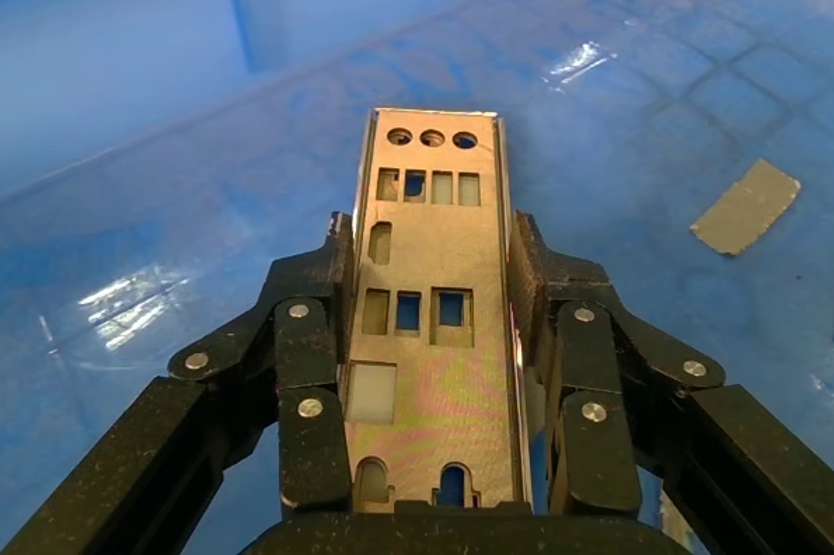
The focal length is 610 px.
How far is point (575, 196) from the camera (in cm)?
22.1
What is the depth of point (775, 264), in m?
0.20
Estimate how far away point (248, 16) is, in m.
0.24
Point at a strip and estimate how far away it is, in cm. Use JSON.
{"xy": [754, 201], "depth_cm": 21.9}
